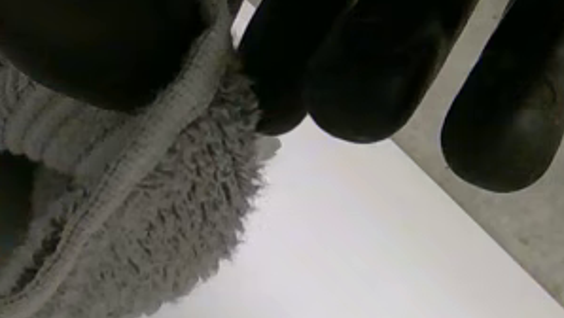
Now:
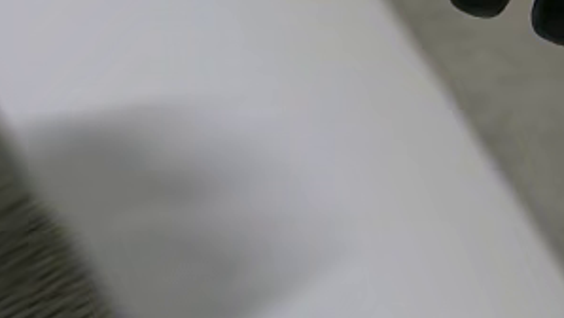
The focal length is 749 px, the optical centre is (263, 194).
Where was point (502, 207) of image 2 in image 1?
[393, 159]
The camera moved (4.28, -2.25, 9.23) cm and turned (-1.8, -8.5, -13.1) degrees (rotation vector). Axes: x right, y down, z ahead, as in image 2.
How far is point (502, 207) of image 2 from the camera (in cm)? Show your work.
Match in image 1: (393, 159)
Lens distortion: small
Corrected for the turn = (393, 159) rotated by (1.8, 8.5, 13.1) degrees = (518, 178)
Shift in y = 178 - 207 = -29 px
Pixels from centre = 178 - 194 = -16 px
Depth = (focal length · move down - pixels from centre · move ahead) / shift = (749 · (-2.25) - (-16) · 9.23) / (-29) = (-1685.25 - (-147.68)) / (-29) = -1537.57 / (-29) = 53.0 cm
